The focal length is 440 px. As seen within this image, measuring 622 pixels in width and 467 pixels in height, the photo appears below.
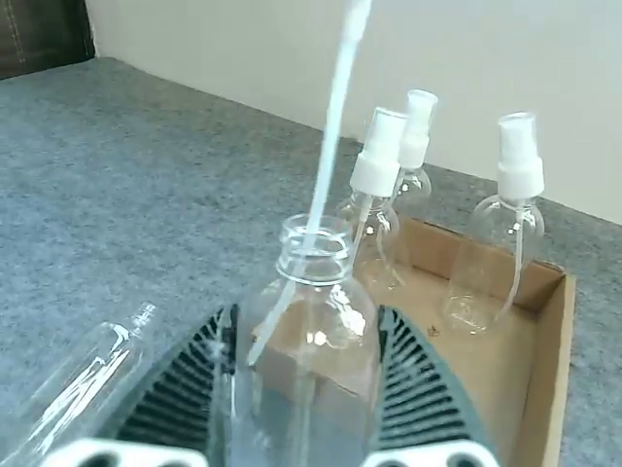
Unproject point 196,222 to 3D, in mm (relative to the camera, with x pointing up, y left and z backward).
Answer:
(10, 104, -364)

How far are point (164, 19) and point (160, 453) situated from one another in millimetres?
618

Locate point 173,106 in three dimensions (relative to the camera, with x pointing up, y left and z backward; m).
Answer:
(0.158, 0.184, -0.543)

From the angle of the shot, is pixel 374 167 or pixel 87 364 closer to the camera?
pixel 374 167

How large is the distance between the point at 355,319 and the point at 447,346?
191mm

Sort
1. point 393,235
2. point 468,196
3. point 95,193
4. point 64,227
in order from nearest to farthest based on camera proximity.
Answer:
point 393,235, point 64,227, point 95,193, point 468,196

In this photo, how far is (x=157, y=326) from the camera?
276 mm

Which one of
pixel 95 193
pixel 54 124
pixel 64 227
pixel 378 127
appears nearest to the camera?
pixel 378 127

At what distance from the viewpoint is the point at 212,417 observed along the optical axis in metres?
0.086

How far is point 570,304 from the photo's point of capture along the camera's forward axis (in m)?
0.261

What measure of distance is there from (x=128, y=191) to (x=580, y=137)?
406 mm

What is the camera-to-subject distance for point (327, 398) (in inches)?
4.29

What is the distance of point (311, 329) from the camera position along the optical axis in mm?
106

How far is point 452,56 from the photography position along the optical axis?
0.416m

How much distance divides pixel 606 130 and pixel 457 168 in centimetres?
13.5

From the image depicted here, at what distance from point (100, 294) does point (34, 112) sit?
0.331 meters

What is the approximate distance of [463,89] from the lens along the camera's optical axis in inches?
16.70

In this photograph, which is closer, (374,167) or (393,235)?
(374,167)

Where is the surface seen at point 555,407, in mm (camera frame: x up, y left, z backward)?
(-80, -108, -204)

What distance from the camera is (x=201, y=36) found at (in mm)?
553

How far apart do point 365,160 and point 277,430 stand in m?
0.135

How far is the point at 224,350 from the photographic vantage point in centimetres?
10.3

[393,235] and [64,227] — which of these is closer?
[393,235]
